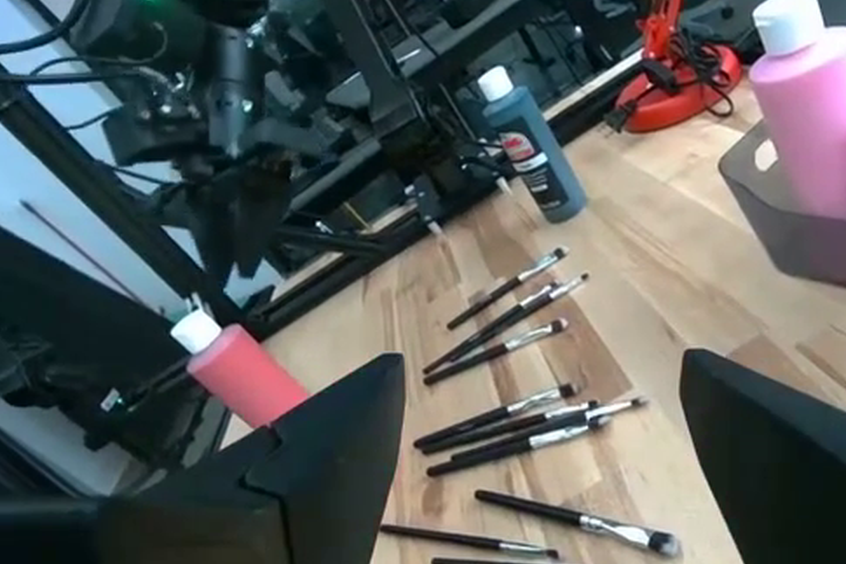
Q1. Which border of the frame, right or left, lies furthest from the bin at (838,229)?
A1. Left.

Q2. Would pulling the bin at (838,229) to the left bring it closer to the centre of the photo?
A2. Yes.

